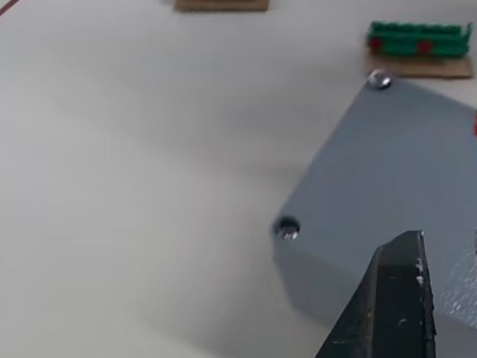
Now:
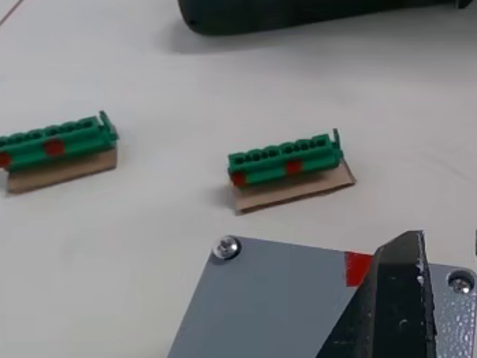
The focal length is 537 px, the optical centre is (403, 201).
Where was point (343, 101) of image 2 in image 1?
[475, 5]
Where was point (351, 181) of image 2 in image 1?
[469, 74]
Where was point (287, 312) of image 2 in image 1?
[422, 141]
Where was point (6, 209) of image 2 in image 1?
[169, 24]
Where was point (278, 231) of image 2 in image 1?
hidden
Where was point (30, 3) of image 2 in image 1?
out of view
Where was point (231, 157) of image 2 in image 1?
[373, 24]
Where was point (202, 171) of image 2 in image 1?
[339, 34]
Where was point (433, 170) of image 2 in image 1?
out of view
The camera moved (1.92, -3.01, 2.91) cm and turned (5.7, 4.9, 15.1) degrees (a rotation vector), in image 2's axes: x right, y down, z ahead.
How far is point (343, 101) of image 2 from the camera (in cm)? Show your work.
Match in image 1: (475, 5)
Lens distortion: small
With the camera's turn undone = (475, 5) rotated by (-5.7, -4.9, -15.1) degrees = (383, 58)
Parallax in y = 58 - 101 = -43 px
Pixels from centre = 58 - 201 = -143 px
Depth = (focal length * move down - pixels from centre * move ahead) / parallax = (537 * (-3.01) - (-143) * 2.91) / (-43) = (-1616.37 - (-416.13)) / (-43) = -1200.24 / (-43) = 27.9 cm
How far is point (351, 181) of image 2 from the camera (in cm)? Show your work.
Match in image 1: (469, 74)
Lens distortion: small
With the camera's turn undone = (469, 74) rotated by (-5.7, -4.9, -15.1) degrees = (395, 123)
Parallax in y = 123 - 181 = -58 px
Pixels from centre = 123 - 201 = -78 px
Depth = (focal length * move down - pixels from centre * move ahead) / parallax = (537 * (-3.01) - (-78) * 2.91) / (-58) = (-1616.37 - (-226.98)) / (-58) = -1389.39 / (-58) = 24.0 cm
